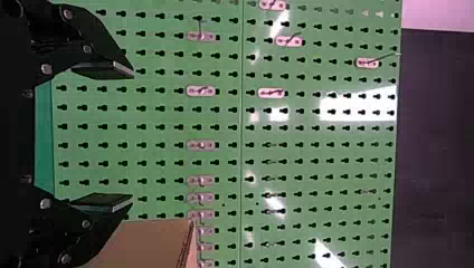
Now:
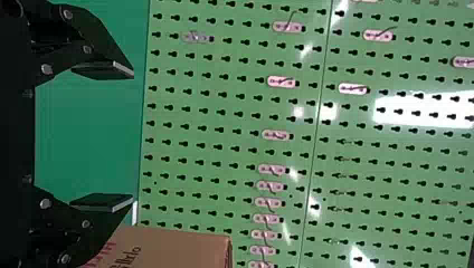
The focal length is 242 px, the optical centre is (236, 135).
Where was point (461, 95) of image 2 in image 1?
[366, 92]
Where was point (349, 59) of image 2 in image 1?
[265, 65]
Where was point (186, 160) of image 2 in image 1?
[109, 180]
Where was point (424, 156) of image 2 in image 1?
[343, 151]
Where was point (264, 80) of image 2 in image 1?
[183, 91]
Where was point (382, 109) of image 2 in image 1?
[301, 111]
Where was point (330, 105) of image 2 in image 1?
[252, 110]
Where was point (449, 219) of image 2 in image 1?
[371, 206]
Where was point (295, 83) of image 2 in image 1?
[215, 91]
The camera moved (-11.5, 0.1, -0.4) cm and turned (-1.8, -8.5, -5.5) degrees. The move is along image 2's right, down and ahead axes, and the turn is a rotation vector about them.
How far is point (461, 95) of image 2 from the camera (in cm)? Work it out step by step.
Match in image 1: (366, 92)
Lens distortion: small
Without the rotation = (366, 92) rotated by (1.8, 8.5, 5.5) degrees = (422, 95)
Parallax in x = 422 - 461 = -39 px
Pixels from centre = 422 - 236 = 186 px
Depth = (focal length · move right - pixels from centre · move ahead) / parallax = (242 · (-11.5) - 186 · (-0.4)) / (-39) = (-2783 - (-74.4)) / (-39) = -2708.6 / (-39) = 69.5 cm
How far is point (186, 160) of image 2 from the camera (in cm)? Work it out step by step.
Match in image 1: (109, 180)
Lens distortion: small
Without the rotation = (109, 180) rotated by (1.8, 8.5, 5.5) degrees = (149, 160)
Parallax in x = 149 - 186 = -37 px
Pixels from centre = 149 - 236 = -87 px
Depth = (focal length · move right - pixels from centre · move ahead) / parallax = (242 · (-11.5) - (-87) · (-0.4)) / (-37) = (-2783 - 34.8) / (-37) = -2817.8 / (-37) = 76.2 cm
